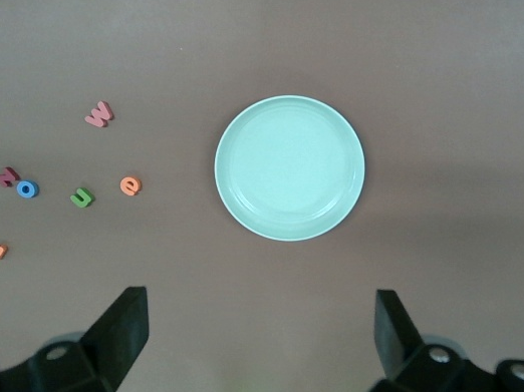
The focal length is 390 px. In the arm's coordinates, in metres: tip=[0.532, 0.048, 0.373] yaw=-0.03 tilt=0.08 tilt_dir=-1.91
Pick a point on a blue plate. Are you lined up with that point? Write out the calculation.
Blue plate: pixel (289, 160)
Going straight down, the gripper lands at: (286, 150)
Gap right in the image ≈ 0.004 m
Gap up in the image ≈ -0.015 m
Image right, in the arm's axes = (cos(yaw), sin(yaw)) = (cos(-0.03), sin(-0.03)) = (1.000, -0.030)
Image up, in the arm's axes = (-sin(yaw), cos(yaw)) = (0.030, 1.000)
Move = gap right × image right + gap up × image up = 0.004 × (1.000, -0.030) + (-0.015) × (0.030, 1.000) = (0.004, -0.015) m
Goal = tip + move = (0.532, 0.048) + (0.004, -0.015) = (0.536, 0.033) m
Distance to move = √(0.004² + (-0.015)²) = 0.016 m
Lined up (within 0.02 m)? 0.016 < 0.02, so yes
